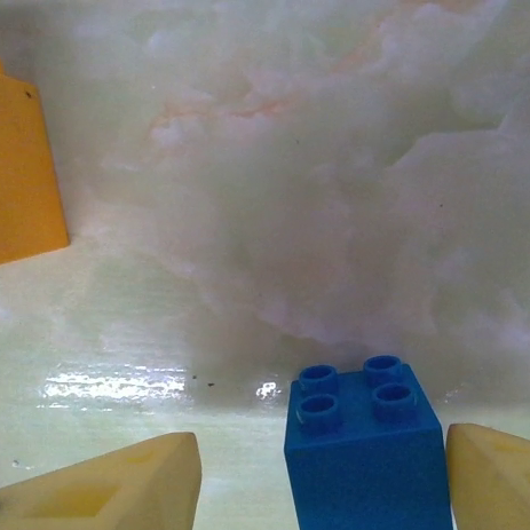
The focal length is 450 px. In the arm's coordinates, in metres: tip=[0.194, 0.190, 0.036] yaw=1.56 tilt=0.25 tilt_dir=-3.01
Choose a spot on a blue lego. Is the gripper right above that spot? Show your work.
Blue lego: at (368, 482)
Spot straight below the gripper: (321, 450)
Offset right in the picture ≈ 0.009 m
Offset up in the picture ≈ -0.003 m
Picture right, in the arm's axes = (cos(yaw), sin(yaw)) = (cos(1.56), sin(1.56)) = (0.011, 1.000)
Picture up, in the arm's axes = (-sin(yaw), cos(yaw)) = (-1.000, 0.011)
Move = offset right × picture right + offset up × picture up = 0.009 × (0.011, 1.000) + (-0.003) × (-1.000, 0.011) = (0.003, 0.009) m
Target = tip + move = (0.194, 0.190) + (0.003, 0.009) = (0.197, 0.199) m
Length of the move = √(0.003² + 0.009²) = 0.009 m
Lined up (within 0.02 m)? 0.009 < 0.02, so yes
